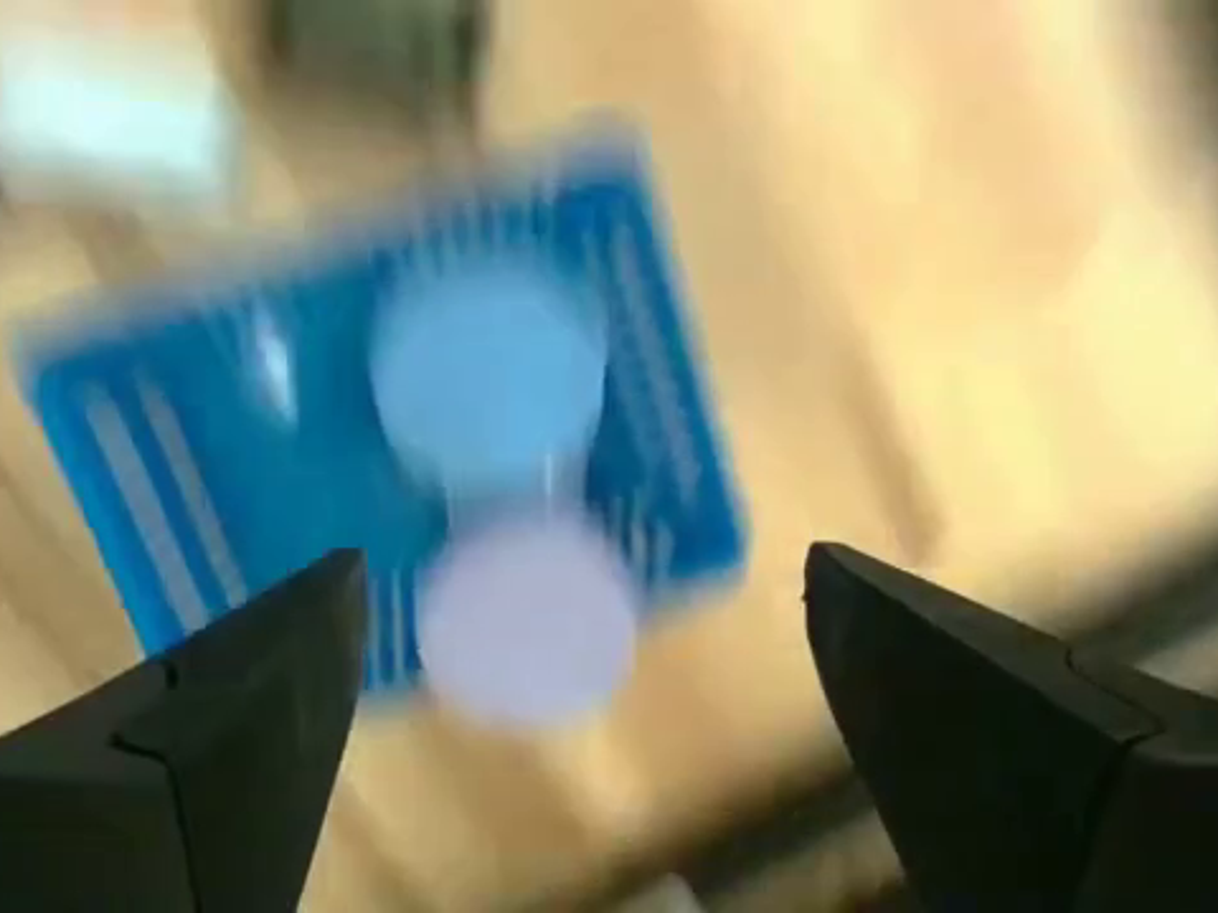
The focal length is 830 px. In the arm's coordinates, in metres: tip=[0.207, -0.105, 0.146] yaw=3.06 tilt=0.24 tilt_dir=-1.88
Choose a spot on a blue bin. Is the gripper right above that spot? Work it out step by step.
Blue bin: at (658, 381)
Where the gripper would land: (563, 508)
Offset right in the picture ≈ 0.029 m
Offset up in the picture ≈ 0.023 m
Picture right, in the arm's axes = (cos(yaw), sin(yaw)) = (cos(3.06), sin(3.06)) = (-0.997, 0.082)
Picture up, in the arm's axes = (-sin(yaw), cos(yaw)) = (-0.082, -0.997)
Move = offset right × picture right + offset up × picture up = 0.029 × (-0.997, 0.082) + 0.023 × (-0.082, -0.997) = (-0.031, -0.021) m
New position = tip + move = (0.207, -0.105) + (-0.031, -0.021) = (0.176, -0.126) m
Length of the move = √((-0.031)² + (-0.021)²) = 0.037 m
Lined up (within 0.02 m)? 0.037 ≥ 0.02, so no
